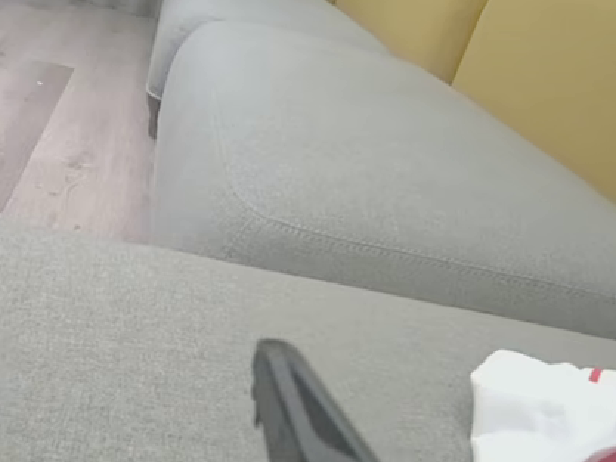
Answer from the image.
(1) Is it the surface at (560,425) or the surface at (460,403) that's farther from the camera?
(A) the surface at (460,403)
(B) the surface at (560,425)
Solution: A
(2) Need depth of the surface at (65,95) from the camera.
(A) 1.054m
(B) 2.064m
Solution: B
(3) If you measured straight from the surface at (418,12) to the surface at (460,403) with a ruler, what would you get?
(A) 1.769m
(B) 0.899m
Solution: A
(4) Could you work out the distance between the surface at (65,95) and the surface at (560,425)?
(A) 0.986m
(B) 1.974m
(C) 1.395m
(D) 0.697m
Solution: B
